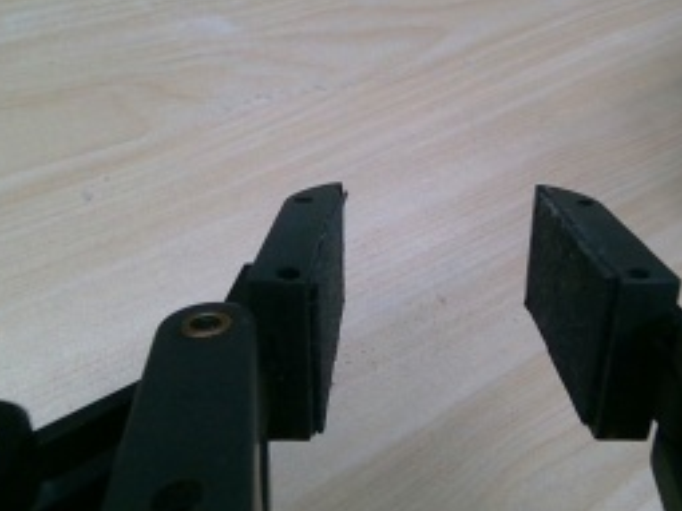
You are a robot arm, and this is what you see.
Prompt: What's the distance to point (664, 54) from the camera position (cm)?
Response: 24.3 cm.

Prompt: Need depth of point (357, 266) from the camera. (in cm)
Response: 17.4 cm.

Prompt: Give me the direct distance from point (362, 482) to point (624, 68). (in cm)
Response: 20.2 cm.

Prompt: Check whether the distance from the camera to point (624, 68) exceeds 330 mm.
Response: No.

